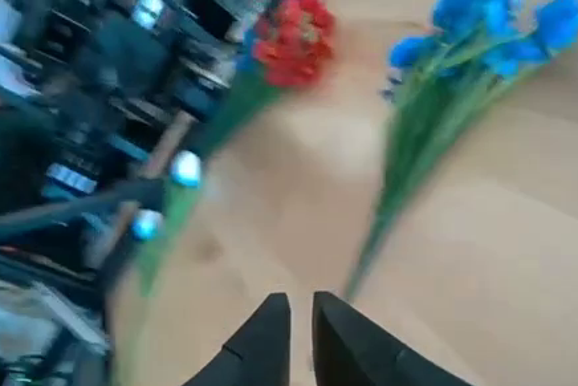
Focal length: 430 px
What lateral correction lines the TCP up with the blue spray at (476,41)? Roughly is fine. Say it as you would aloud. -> Right five inches
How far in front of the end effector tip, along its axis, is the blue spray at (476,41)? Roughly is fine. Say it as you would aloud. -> Eight inches
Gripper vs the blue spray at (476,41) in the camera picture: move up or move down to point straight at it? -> Up
